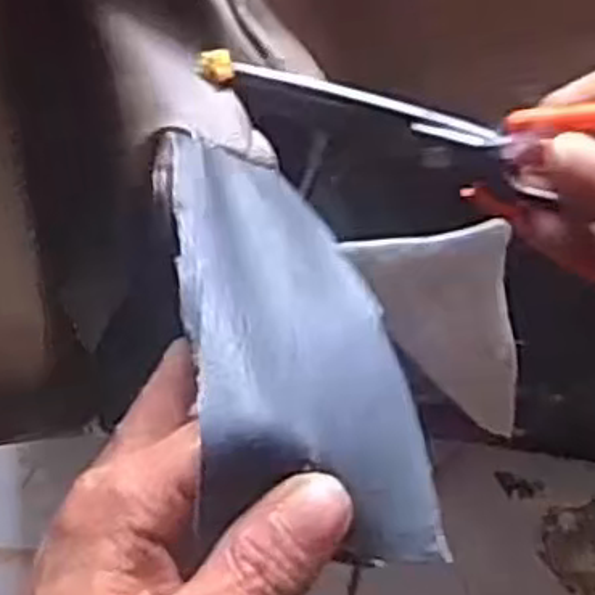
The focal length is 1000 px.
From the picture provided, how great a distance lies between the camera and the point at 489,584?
661 millimetres

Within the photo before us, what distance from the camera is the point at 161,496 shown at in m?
0.256

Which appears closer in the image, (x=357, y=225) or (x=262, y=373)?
(x=262, y=373)

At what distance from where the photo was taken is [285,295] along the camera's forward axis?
0.963ft

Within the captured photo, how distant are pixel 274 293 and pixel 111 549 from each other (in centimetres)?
8.8

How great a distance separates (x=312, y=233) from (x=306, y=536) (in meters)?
0.103

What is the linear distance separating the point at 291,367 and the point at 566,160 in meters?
0.099

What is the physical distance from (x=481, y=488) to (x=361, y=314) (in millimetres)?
414

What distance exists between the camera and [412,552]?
26.3 cm

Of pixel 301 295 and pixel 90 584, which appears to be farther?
pixel 301 295

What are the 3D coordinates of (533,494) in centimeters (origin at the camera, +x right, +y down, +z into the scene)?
(16.2, 13.5, 67.5)

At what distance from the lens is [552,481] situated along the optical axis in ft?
2.223

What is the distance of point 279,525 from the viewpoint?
0.253 meters

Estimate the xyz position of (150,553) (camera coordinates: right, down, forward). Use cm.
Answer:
(-3.9, 6.8, 25.7)

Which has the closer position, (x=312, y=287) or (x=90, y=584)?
(x=90, y=584)

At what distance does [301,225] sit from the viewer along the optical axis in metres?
0.317

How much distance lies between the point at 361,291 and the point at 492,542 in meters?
0.419

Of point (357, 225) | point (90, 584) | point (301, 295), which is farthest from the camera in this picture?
point (357, 225)

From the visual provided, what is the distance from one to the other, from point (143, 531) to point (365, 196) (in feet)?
0.664

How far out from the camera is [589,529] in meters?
0.671

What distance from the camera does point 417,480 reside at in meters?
0.271

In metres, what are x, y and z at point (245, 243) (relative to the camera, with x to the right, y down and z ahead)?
(-0.016, -0.016, 0.302)

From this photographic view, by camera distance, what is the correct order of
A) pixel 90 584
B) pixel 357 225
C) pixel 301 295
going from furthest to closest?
pixel 357 225
pixel 301 295
pixel 90 584
